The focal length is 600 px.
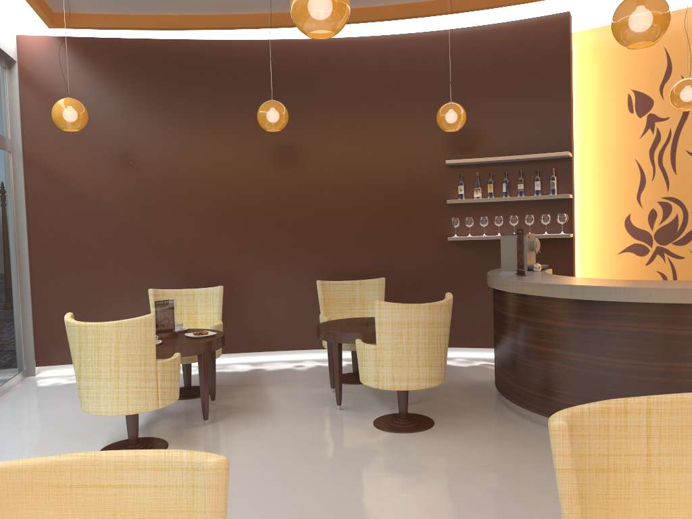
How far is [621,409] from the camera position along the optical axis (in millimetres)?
1819

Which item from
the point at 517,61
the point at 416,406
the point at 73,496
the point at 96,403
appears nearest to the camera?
the point at 73,496

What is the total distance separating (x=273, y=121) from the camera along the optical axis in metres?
5.58

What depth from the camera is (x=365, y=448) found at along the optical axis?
4196 mm

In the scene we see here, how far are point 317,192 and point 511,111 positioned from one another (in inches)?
94.6

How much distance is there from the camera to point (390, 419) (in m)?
4.74

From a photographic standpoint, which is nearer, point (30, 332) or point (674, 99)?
point (674, 99)

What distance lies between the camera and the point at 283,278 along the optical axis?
7191mm

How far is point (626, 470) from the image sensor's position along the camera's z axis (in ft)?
5.93

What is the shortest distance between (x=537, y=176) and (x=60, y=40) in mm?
5509

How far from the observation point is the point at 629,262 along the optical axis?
6.95 metres

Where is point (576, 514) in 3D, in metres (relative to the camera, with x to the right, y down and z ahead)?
(0.60, 0.66, 1.55)

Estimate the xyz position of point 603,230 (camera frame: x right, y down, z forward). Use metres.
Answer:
(3.05, -0.35, 7.10)

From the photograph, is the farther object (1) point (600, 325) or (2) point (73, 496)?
(1) point (600, 325)

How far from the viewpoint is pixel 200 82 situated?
275 inches

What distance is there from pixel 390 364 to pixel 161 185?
3.94 m

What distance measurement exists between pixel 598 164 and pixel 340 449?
4859mm

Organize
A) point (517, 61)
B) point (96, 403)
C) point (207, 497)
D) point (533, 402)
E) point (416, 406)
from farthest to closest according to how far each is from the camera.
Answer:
1. point (517, 61)
2. point (416, 406)
3. point (533, 402)
4. point (96, 403)
5. point (207, 497)

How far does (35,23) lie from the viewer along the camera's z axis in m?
6.48

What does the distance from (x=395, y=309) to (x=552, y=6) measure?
4.25 meters

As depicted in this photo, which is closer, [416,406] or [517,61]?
[416,406]

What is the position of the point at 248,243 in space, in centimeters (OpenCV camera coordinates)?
(-116, -19, 713)

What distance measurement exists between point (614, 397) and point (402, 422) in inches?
60.4
